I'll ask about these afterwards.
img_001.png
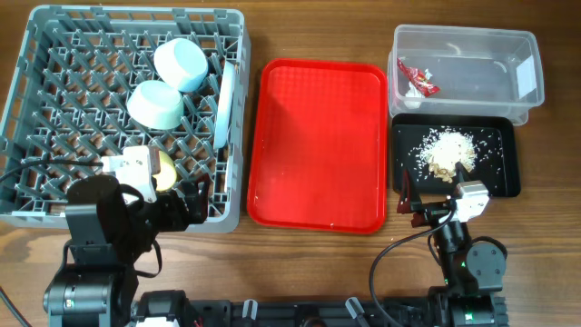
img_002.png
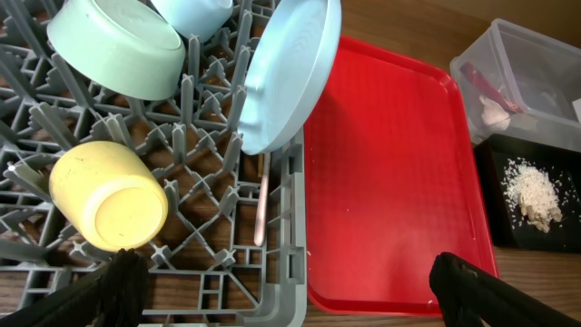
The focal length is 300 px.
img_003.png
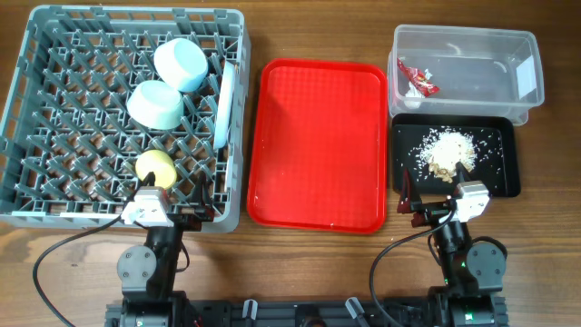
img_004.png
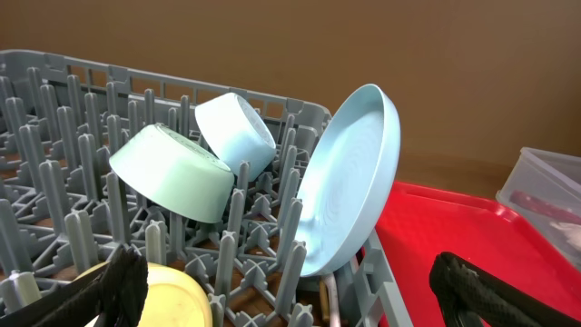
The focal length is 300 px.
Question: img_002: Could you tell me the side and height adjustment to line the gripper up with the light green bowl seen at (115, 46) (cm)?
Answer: left 14.7 and up 5.4

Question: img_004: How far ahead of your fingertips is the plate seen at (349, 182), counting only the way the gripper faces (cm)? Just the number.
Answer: 18.8

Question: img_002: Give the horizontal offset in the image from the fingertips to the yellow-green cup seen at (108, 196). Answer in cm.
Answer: left 12.2

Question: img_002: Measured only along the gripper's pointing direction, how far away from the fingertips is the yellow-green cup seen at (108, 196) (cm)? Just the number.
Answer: 9.5

